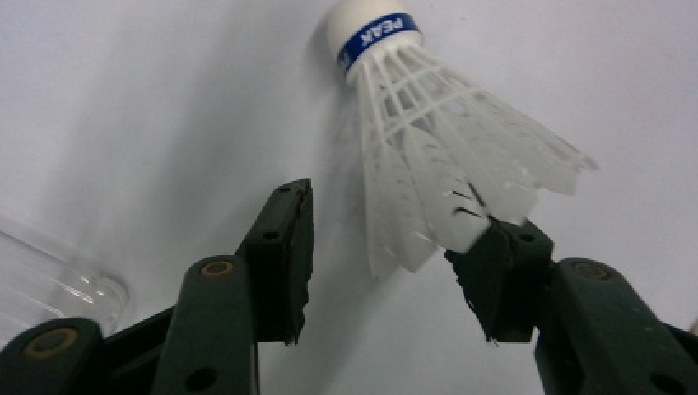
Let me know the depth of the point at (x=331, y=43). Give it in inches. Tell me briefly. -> The depth of the point at (x=331, y=43) is 4.2 in.
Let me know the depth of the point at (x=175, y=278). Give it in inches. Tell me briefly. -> The depth of the point at (x=175, y=278) is 5.3 in.
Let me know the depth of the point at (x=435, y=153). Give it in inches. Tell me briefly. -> The depth of the point at (x=435, y=153) is 3.5 in.
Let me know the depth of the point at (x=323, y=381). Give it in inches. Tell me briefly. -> The depth of the point at (x=323, y=381) is 5.6 in.
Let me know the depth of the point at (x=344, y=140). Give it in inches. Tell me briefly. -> The depth of the point at (x=344, y=140) is 5.0 in.
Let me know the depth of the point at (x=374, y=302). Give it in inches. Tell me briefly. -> The depth of the point at (x=374, y=302) is 5.4 in.
